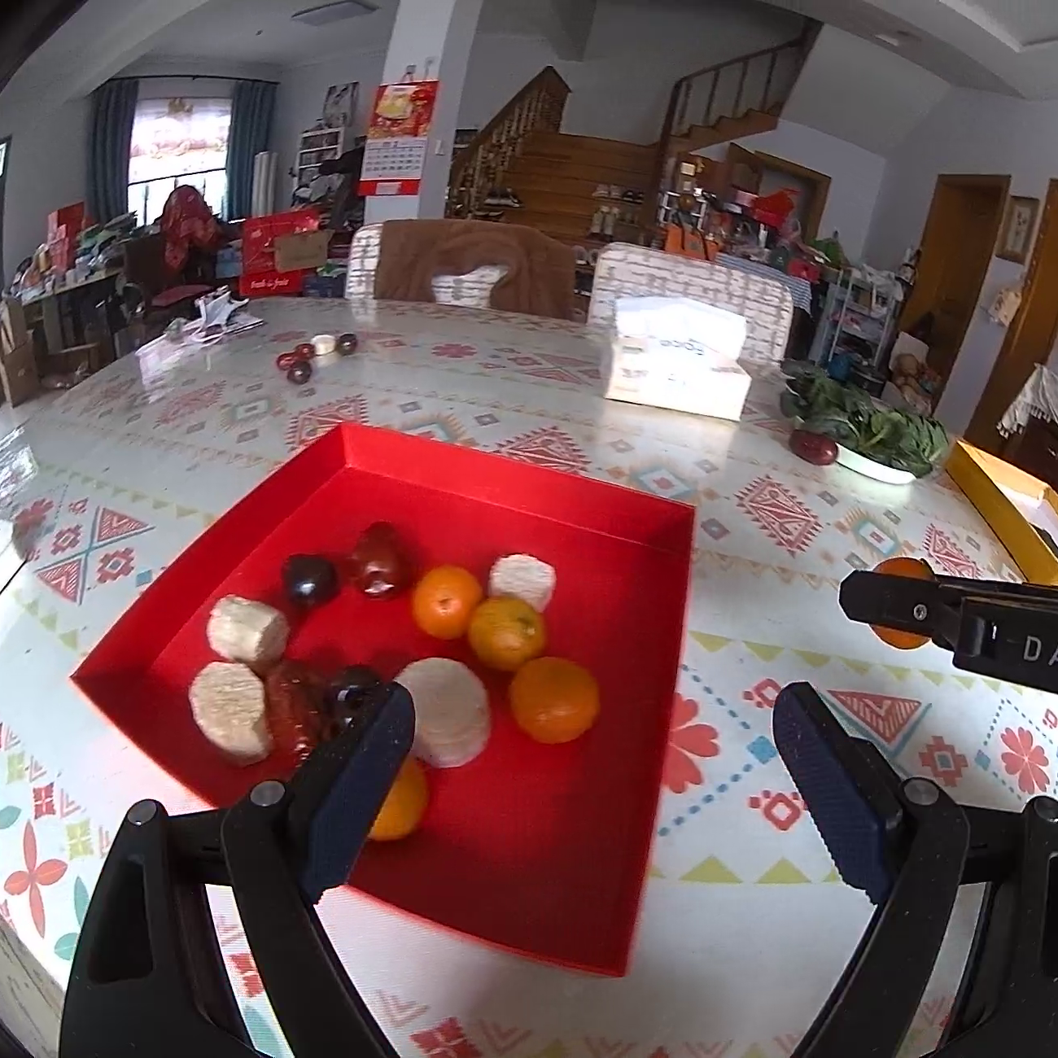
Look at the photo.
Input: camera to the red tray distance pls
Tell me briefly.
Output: It's 0.154 meters away.
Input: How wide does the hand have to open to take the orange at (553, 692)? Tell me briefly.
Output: My estimate is 0.033 meters.
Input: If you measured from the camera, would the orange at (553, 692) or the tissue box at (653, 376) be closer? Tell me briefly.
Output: Going with the orange.
